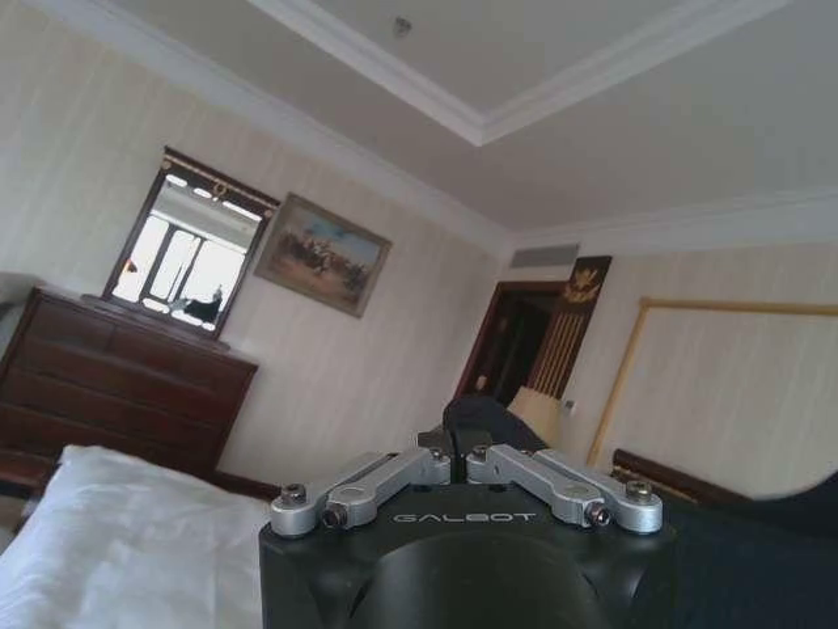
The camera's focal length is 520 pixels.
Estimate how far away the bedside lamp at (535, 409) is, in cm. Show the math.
Real span: about 27.1 cm
Endpoints: (516, 395), (557, 425)
Span in pixels = sqrt((557 - 516)^2 + (425 - 395)^2) = 51 px
Distance from the camera = focal length * real span / span in pixels = 520 * 27.1 / 51 = 276.3 cm
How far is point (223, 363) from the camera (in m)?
2.92
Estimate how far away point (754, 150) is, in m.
2.08
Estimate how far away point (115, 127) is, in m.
3.03
